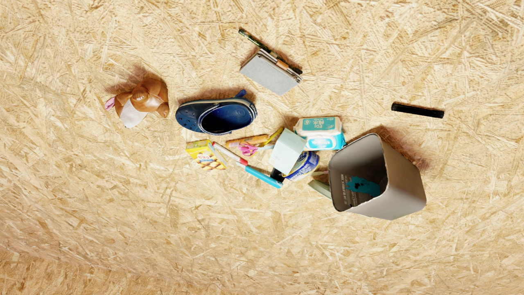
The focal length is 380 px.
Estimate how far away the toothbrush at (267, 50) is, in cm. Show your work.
Opposite edges: (239, 29), (301, 73)
Actual span parallel to the image plane ≈ 18.0 cm
Apparent span = √((301 − 239)² + (73 − 29)²) = 76 px
Depth = focal length × actual span / apparent span = 380 × 18.0 / 76 = 90.0 cm
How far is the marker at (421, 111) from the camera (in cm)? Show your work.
Opposite edges: (391, 106), (443, 115)
Actual span parallel to the image plane ≈ 13.5 cm
Apparent span = √((443 − 391)² + (115 − 106)²) = 53 px
Depth = focal length × actual span / apparent span = 380 × 13.5 / 53 = 96.8 cm
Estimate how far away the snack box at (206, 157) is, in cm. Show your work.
Opposite edges: (186, 143), (226, 168)
Actual span parallel to the image plane ≈ 16.0 cm
Apparent span = √((226 − 186)² + (168 − 143)²) = 47 px
Depth = focal length × actual span / apparent span = 380 × 16.0 / 47 = 129.4 cm
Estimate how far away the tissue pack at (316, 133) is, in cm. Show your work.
Opposite edges: (293, 130), (342, 128)
Actual span parallel to the image plane ≈ 13.8 cm
Apparent span = √((342 − 293)² + (130 − 128)²) = 49 px
Depth = focal length × actual span / apparent span = 380 × 13.8 / 49 = 107.0 cm
